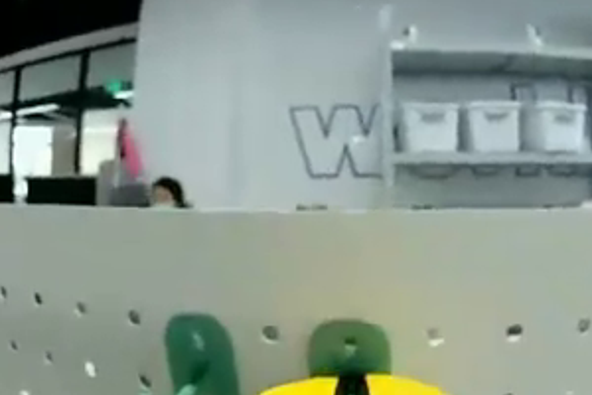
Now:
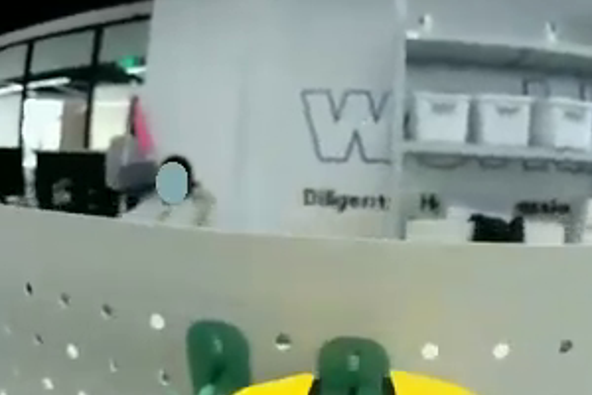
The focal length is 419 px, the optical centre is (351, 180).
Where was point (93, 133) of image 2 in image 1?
[83, 159]
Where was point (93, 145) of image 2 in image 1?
[83, 170]
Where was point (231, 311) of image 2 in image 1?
[214, 302]
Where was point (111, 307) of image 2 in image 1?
[88, 305]
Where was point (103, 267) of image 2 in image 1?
[78, 262]
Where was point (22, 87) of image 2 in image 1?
[11, 115]
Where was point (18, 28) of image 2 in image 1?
[6, 54]
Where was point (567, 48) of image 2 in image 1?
[553, 51]
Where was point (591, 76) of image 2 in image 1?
[578, 78]
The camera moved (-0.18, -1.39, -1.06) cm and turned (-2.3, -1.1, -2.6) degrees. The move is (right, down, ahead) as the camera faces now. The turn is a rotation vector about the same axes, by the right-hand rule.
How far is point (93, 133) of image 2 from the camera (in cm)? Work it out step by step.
Match in image 1: (83, 159)
Lens distortion: too large to triangulate
Depth ~ 328.4 cm
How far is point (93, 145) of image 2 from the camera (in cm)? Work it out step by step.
Match in image 1: (83, 170)
Lens distortion: too large to triangulate
Depth ~ 327.7 cm
